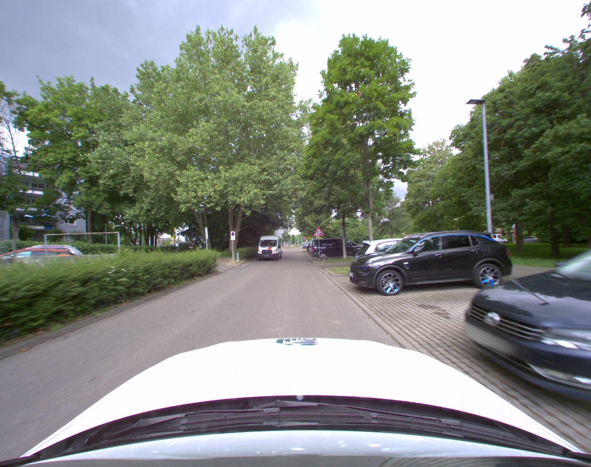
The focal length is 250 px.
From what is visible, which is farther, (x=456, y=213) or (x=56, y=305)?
(x=456, y=213)

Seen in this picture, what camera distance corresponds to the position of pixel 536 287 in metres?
2.80

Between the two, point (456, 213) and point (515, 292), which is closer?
point (515, 292)

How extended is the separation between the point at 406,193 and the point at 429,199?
794cm

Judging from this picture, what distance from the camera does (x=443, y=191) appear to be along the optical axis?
3007 cm

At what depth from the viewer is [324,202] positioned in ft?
57.2

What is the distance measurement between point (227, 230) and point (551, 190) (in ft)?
90.5

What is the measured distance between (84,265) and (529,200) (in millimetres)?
19293

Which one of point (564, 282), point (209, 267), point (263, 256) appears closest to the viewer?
point (564, 282)

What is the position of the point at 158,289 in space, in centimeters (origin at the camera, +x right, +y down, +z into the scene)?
(-442, 179, 797)

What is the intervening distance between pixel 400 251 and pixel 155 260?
7.10m

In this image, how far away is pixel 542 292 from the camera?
8.42ft

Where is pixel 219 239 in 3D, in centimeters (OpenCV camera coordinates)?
(-945, 72, 3078)

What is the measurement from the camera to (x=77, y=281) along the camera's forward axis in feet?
15.6

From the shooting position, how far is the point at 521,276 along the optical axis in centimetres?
326

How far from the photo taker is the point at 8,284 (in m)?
3.57

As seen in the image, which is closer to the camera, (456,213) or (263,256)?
(263,256)

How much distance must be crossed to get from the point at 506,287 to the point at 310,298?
4.51 metres

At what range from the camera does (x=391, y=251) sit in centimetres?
753

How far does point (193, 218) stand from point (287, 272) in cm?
2584

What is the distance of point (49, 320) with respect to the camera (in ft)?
13.9

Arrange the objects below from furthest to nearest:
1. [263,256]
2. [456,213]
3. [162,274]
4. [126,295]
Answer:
[456,213] > [263,256] > [162,274] > [126,295]

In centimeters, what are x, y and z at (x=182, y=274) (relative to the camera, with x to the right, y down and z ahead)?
(-440, 160, 963)
